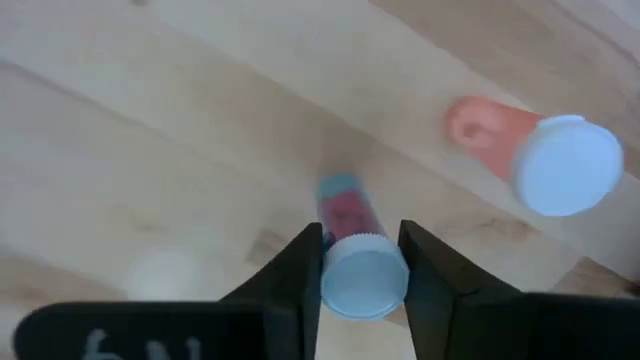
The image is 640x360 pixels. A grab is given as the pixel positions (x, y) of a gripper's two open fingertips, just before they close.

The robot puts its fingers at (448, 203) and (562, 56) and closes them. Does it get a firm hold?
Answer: Yes

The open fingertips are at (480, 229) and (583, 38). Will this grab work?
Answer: Yes

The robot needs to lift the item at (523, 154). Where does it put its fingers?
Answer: [[469, 199], [559, 75]]

